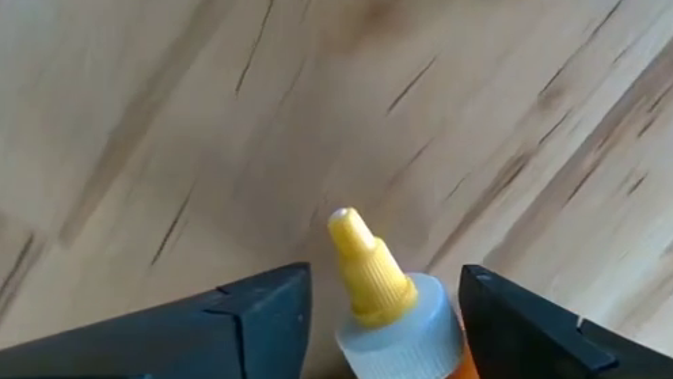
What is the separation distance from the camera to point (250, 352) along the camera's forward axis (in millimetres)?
65

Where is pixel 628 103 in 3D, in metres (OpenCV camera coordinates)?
(0.075, -0.022, 0.110)

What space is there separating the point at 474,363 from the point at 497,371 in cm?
1.2

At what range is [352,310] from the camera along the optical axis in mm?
100

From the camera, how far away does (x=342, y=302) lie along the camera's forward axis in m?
0.12

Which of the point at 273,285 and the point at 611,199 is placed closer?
the point at 273,285

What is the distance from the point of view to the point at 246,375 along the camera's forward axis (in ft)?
0.20

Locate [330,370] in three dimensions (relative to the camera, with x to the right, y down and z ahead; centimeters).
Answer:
(-0.2, 5.0, 12.0)

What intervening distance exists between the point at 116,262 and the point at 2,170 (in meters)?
0.03

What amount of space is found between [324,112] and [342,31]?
0.02 meters

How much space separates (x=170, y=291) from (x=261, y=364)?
0.174ft

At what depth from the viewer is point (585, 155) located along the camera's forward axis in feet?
0.37

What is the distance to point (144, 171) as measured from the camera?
0.335 feet

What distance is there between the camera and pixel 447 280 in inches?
4.61

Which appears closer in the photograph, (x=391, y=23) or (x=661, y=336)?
(x=391, y=23)

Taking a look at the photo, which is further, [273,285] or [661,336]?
[661,336]

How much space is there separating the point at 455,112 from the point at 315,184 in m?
0.04

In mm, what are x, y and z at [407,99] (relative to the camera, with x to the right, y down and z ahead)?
(17, -21, 104)

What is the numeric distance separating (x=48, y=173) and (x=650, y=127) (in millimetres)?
148

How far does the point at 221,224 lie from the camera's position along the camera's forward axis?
0.11 m

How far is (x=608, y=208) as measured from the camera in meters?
0.12
